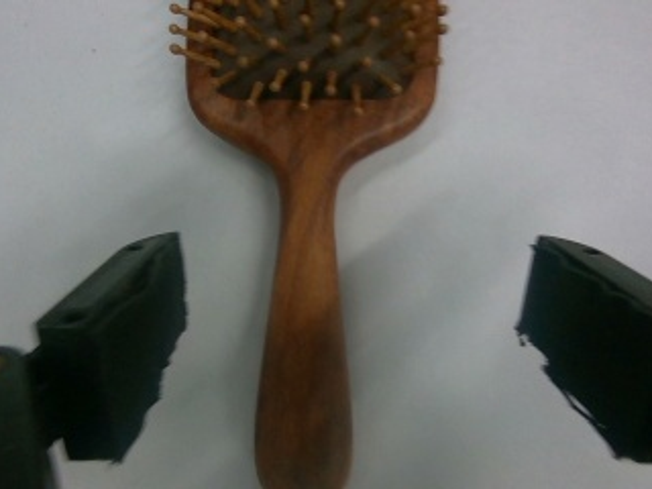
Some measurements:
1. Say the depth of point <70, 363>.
~6.3 cm.
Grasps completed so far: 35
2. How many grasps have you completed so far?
I have completed 35 grasps so far.
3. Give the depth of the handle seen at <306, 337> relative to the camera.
~13.4 cm.
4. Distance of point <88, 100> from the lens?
~15.7 cm.
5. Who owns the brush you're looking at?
Can't tell from the photo.
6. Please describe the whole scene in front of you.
A wooden paddle hairbrush lies on a plain, pale surface, with its bristled head running out of the top of the view. Two dark gripper fingers reach in from the left and right, on either side of the handle.
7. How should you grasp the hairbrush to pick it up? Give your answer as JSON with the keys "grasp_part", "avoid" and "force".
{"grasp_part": "handle", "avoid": "bristles", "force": "gentle but firm"}
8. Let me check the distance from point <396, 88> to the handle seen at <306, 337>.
~8.1 cm.
